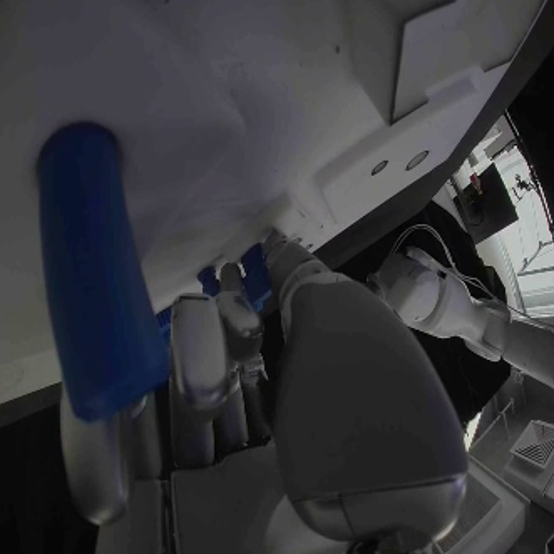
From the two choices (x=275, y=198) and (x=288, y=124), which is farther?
(x=275, y=198)

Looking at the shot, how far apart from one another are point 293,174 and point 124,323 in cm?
10.2

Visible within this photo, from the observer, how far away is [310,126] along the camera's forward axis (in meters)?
0.085

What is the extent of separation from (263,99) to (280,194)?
0.061 metres

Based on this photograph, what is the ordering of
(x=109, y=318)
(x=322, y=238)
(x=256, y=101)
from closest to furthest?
(x=109, y=318), (x=256, y=101), (x=322, y=238)

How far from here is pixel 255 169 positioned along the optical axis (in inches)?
3.63

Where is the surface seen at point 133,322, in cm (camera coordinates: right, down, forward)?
(-1.9, 0.4, 2.6)

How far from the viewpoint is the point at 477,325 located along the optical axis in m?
0.345

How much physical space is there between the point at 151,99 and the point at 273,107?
4.4 cm

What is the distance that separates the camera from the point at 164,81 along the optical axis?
0.033m

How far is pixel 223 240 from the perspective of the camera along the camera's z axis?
0.432ft

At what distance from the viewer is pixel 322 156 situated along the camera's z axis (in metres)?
0.110

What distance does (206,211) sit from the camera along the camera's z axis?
0.321ft

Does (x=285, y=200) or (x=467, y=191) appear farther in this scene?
(x=467, y=191)

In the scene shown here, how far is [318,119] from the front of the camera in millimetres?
83

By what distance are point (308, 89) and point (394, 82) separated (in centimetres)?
2.9

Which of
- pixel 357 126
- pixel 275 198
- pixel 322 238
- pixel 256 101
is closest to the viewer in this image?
pixel 256 101

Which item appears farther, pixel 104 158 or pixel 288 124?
pixel 288 124

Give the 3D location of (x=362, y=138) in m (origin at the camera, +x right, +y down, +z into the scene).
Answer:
(0.045, -0.062, 0.110)

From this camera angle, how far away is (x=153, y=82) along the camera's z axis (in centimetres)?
3.2

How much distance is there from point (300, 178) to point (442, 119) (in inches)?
4.15

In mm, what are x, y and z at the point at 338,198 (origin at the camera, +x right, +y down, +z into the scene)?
(43, -45, 153)

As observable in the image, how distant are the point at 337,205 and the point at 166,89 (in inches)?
5.70
